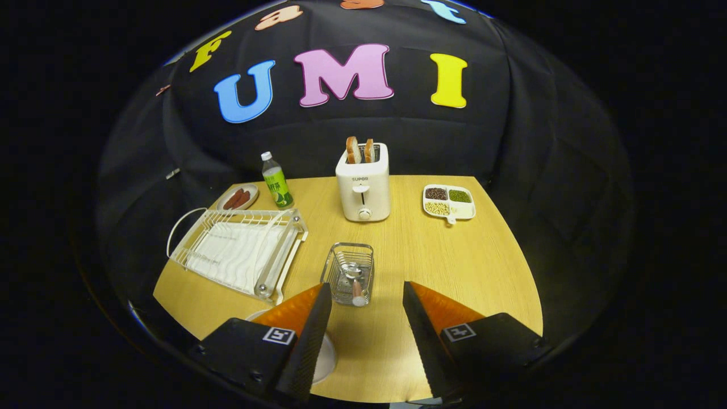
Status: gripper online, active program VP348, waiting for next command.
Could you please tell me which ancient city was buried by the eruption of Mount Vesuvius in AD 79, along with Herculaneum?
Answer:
Pompeii
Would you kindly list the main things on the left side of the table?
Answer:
Dish rack, bottle, plate of reddish-brown food
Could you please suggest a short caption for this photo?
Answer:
Gripper reaching over a breakfast table
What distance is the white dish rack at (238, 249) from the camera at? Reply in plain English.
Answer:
The depth of the white dish rack at (238, 249) is 16.2 inches.
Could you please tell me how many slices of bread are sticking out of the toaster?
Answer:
Two
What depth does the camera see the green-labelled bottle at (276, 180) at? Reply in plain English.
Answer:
From where the picture was taken, the green-labelled bottle at (276, 180) is about 19.3 inches away.
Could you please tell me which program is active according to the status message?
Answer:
VP348
